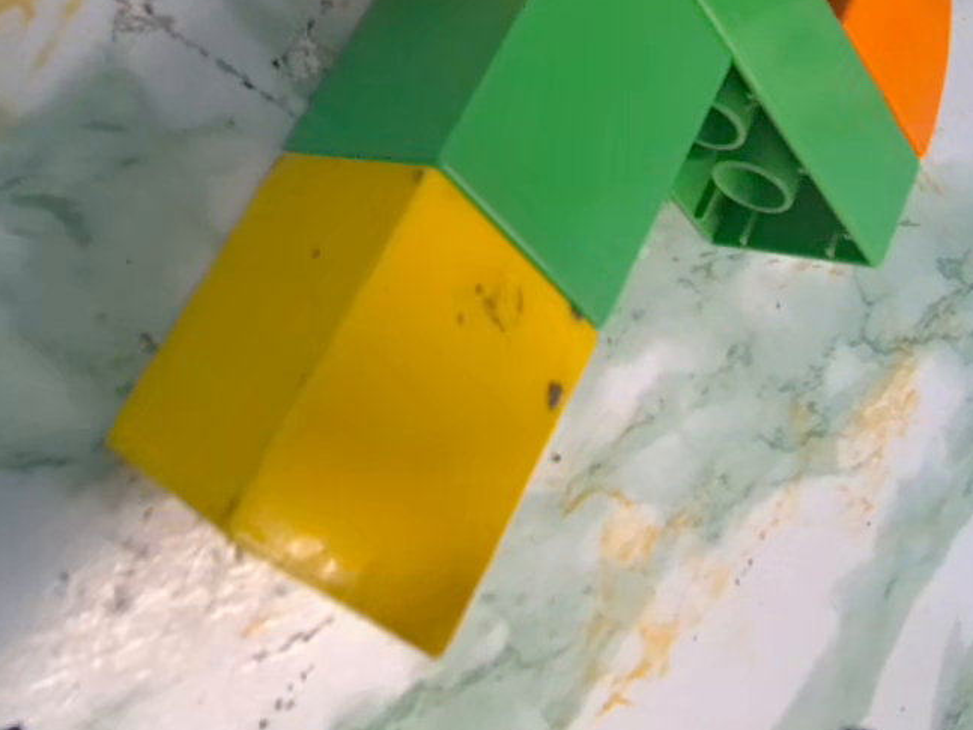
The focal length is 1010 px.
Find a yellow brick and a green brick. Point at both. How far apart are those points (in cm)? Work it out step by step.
Yellow brick: at (360, 380), depth ≈ 10.3 cm
Green brick: at (530, 66), depth ≈ 11.3 cm
Difference across the image ≈ 3.6 cm
Depth difference = 11.3 - 10.3 = 1.0 cm
Distance = √(difference across the image² + depth difference²) = √(3.6² + 1.0²) = 3.7 cm
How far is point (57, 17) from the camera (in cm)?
10.9
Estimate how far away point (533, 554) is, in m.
0.160
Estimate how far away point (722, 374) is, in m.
0.186
